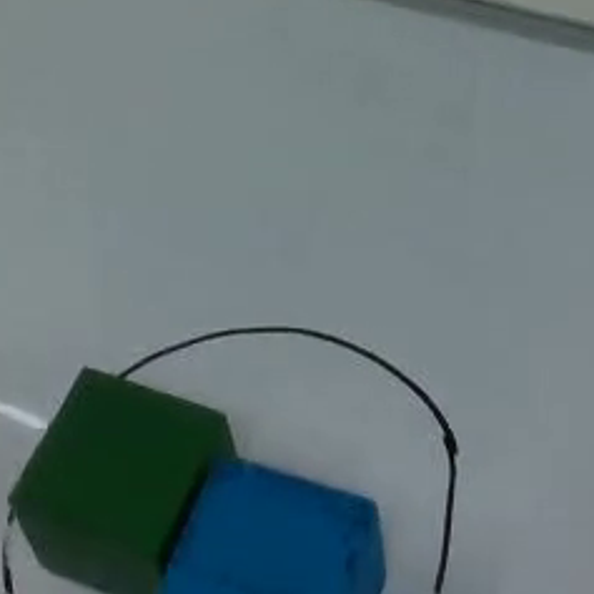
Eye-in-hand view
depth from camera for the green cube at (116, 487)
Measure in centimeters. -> Around 44.7 cm.
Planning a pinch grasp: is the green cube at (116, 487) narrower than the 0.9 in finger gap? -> No.
